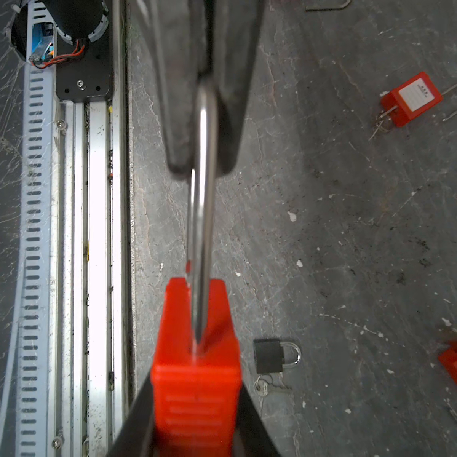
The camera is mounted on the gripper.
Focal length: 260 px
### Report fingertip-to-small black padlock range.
~8.5 inches

